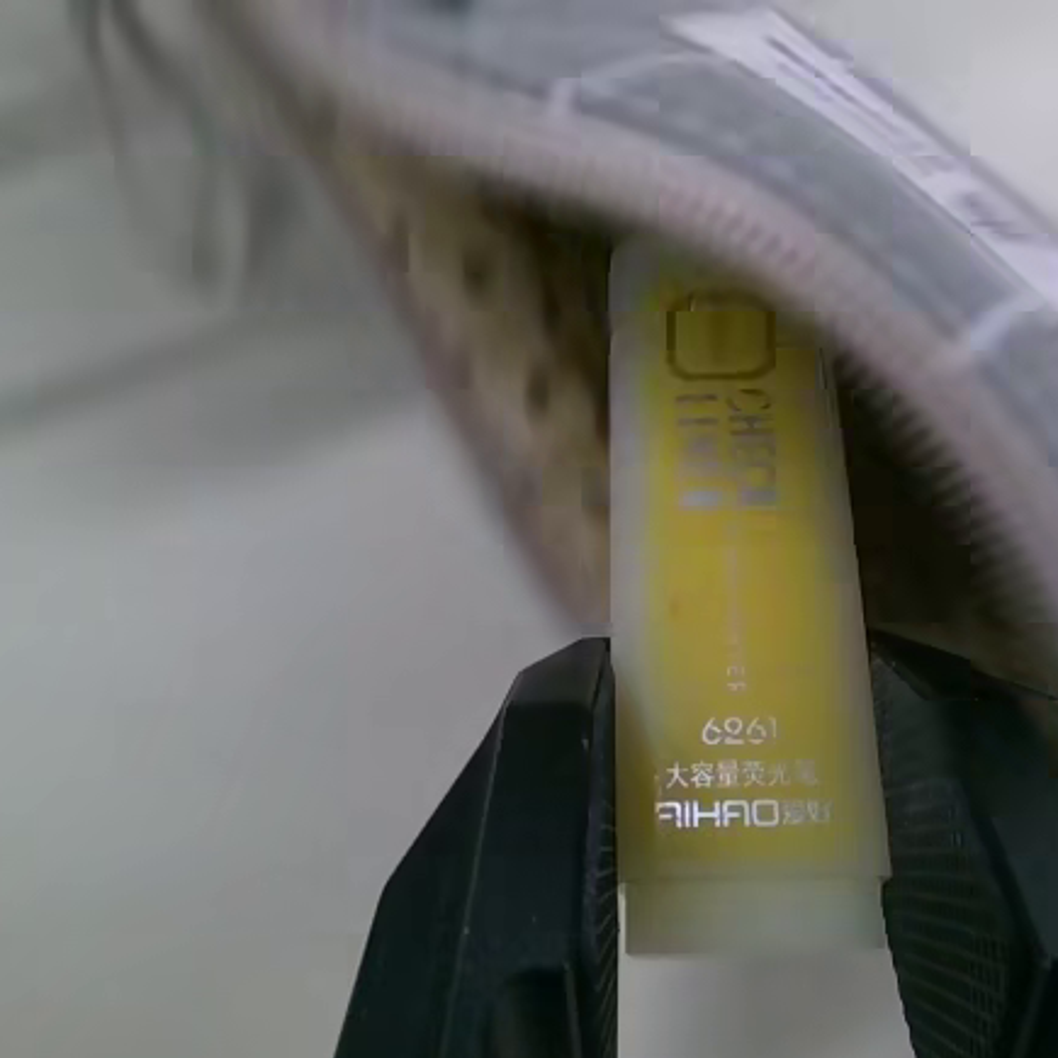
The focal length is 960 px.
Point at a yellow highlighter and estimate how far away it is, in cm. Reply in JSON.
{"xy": [738, 609], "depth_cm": 8.6}
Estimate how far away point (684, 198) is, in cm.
8.6
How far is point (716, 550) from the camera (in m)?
0.088
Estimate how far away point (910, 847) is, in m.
0.078
